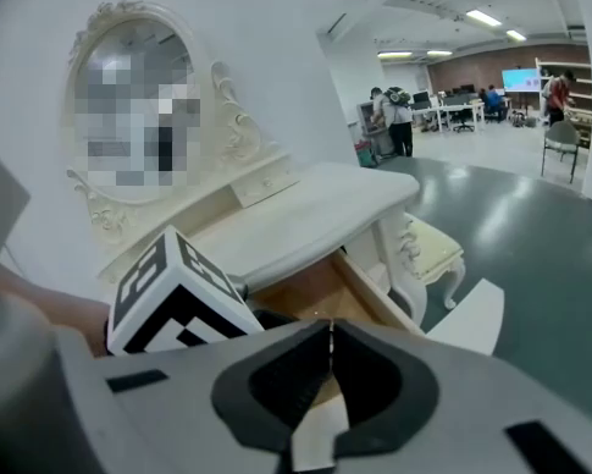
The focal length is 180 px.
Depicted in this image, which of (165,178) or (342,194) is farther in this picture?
(165,178)

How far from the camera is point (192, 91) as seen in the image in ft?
1.483

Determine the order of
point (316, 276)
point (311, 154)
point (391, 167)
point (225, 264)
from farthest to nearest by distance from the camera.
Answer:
point (391, 167) → point (311, 154) → point (316, 276) → point (225, 264)

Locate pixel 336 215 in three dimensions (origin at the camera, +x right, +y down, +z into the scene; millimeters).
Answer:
(57, -30, 256)

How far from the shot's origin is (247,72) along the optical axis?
46.0 centimetres

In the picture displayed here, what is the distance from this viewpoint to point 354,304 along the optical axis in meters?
0.284

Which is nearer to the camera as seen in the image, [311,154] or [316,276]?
[316,276]

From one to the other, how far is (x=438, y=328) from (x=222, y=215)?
0.586 metres

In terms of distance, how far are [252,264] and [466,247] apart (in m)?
1.369

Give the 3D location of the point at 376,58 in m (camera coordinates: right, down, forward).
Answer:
(1.540, -3.878, 2.705)

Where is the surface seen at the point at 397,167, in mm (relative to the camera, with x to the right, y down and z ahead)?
(1552, -1087, 2468)

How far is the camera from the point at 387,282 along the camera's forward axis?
35.7cm

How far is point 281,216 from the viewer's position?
0.344m

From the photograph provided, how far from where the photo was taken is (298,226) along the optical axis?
28.0 cm

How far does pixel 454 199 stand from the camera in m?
1.341

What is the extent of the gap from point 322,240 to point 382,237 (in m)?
0.140

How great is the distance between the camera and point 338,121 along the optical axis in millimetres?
607

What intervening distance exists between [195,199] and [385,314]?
0.489 meters

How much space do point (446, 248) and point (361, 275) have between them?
499 mm

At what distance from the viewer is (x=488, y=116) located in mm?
2573

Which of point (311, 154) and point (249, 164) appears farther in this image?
point (311, 154)

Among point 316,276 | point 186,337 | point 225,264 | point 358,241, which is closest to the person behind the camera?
point 186,337

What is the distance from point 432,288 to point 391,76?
17.173ft
